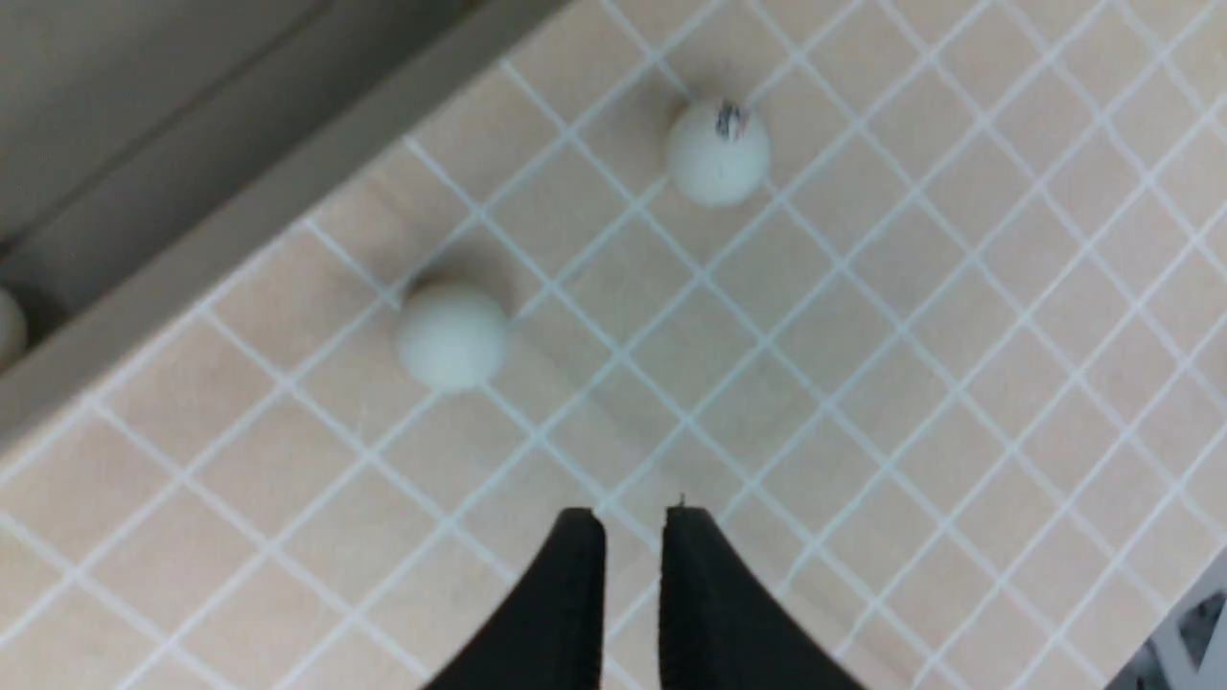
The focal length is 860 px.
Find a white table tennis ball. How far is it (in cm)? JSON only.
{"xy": [717, 154], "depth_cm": 30.9}
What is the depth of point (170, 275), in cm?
21.4
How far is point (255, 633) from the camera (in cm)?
30.4
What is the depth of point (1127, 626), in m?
0.405
